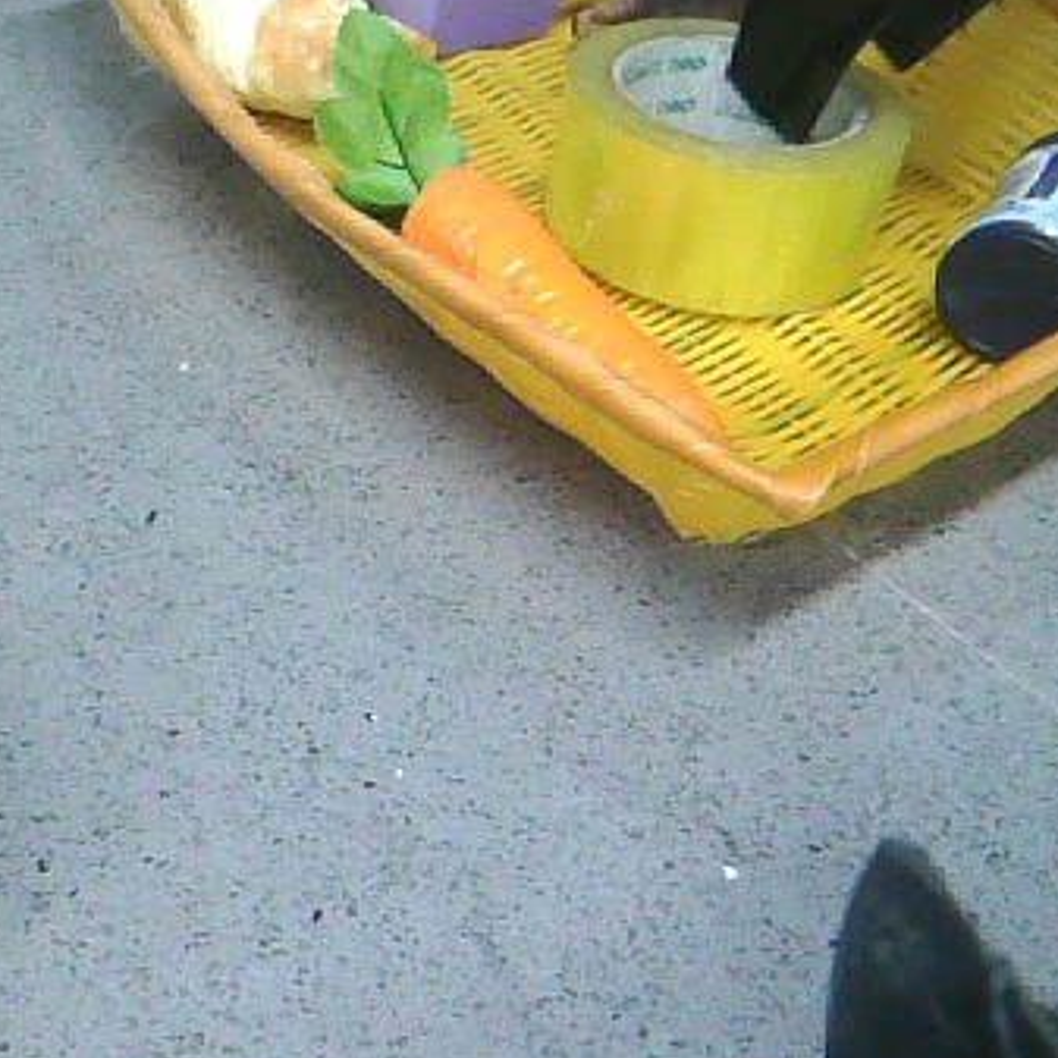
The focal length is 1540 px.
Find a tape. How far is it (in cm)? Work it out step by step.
Position in the image: (682, 202)
Endpoints: (564, 119), (877, 223)
Size in the image = √((877 − 564)² + (223 − 119)²) = 330 px
Real size ≈ 10.3 cm
Depth = focal length × real size / size in the image = 1540 × 10.3 / 330 = 48.1 cm
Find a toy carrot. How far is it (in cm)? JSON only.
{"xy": [387, 130], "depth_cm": 48.3}
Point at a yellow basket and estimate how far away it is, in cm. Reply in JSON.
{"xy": [849, 397], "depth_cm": 46.9}
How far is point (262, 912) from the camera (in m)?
0.337
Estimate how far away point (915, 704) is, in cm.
39.3
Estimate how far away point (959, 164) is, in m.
0.560
